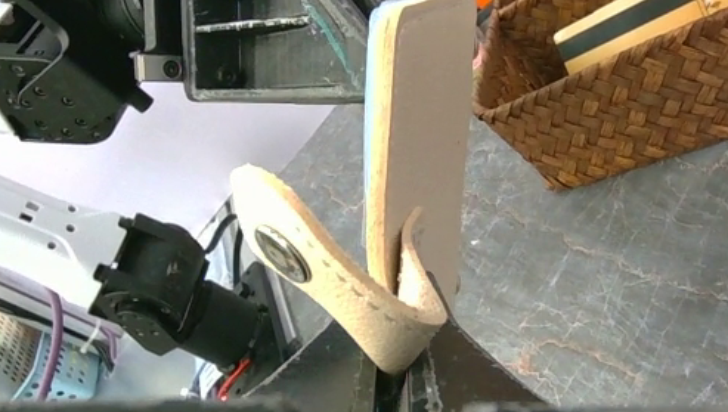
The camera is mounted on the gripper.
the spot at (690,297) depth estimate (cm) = 28.5
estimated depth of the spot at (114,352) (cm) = 85.2
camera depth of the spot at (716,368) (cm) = 25.9
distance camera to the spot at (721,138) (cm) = 31.2
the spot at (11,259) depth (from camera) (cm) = 47.2
